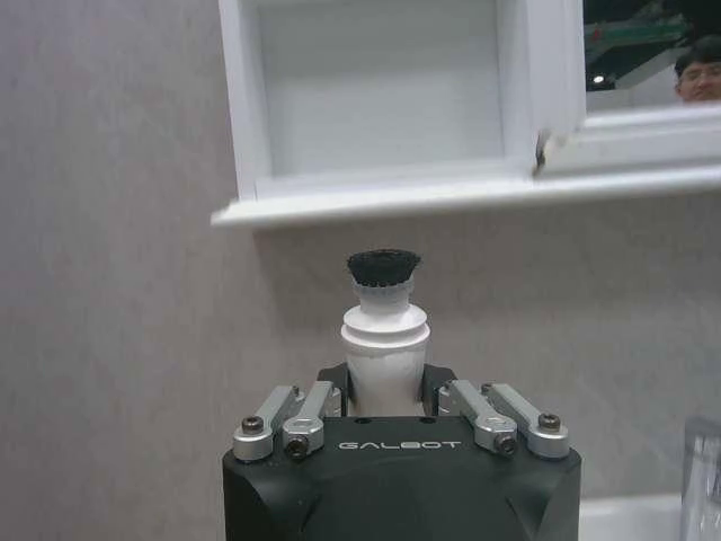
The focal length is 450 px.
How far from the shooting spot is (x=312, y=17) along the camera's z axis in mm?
484

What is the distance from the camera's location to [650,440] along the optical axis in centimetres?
54.5

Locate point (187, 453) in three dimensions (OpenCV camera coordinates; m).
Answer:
(-0.223, 0.225, 0.560)

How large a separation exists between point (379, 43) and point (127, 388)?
509 millimetres

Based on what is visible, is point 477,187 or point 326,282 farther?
point 326,282

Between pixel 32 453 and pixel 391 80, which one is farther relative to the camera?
pixel 32 453

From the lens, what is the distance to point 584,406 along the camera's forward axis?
542mm

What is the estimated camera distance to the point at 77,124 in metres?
0.520

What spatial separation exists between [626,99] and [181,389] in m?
0.595

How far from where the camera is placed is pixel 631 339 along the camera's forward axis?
53.4 centimetres

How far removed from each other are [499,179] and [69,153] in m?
0.493

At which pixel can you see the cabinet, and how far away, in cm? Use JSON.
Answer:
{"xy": [372, 197], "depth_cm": 41.8}

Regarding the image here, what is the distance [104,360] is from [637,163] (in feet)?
2.053

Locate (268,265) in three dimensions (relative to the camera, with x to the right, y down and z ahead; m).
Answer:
(-0.113, -0.013, 0.532)

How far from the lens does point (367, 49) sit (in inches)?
19.23

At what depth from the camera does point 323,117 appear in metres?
0.499

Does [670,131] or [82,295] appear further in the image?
[82,295]

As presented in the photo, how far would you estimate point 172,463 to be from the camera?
561 mm
